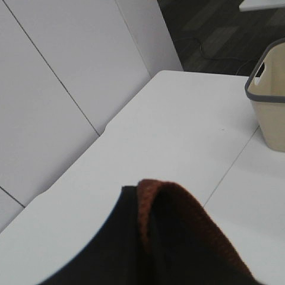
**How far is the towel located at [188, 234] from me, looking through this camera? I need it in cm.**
8.2 cm

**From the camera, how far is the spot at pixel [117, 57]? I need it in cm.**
123.1 cm

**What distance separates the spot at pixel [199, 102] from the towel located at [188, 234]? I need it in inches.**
41.4 in

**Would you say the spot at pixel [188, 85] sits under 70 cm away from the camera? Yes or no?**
no

